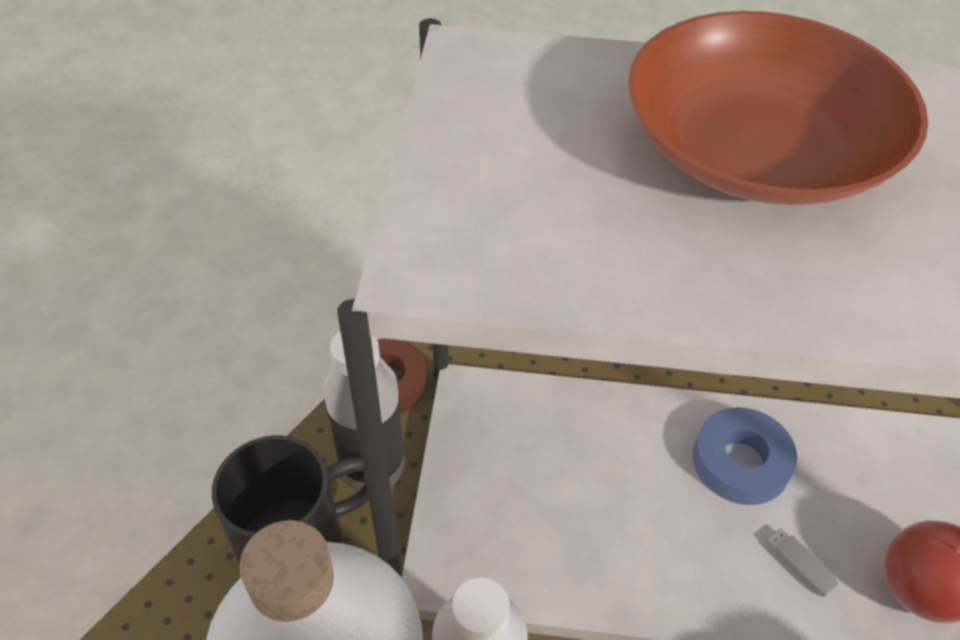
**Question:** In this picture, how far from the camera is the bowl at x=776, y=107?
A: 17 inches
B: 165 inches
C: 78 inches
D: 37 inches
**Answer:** A

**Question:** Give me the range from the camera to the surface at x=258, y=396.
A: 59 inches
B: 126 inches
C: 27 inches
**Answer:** A

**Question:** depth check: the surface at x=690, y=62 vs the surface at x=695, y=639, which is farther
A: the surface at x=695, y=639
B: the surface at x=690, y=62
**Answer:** A

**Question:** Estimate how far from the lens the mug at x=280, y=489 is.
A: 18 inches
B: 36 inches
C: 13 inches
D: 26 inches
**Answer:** D

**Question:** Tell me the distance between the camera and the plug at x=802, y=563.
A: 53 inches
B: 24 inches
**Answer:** B

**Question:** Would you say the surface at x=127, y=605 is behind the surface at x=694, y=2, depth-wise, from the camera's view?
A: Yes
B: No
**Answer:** B

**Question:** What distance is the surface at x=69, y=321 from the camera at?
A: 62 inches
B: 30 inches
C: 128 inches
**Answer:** A

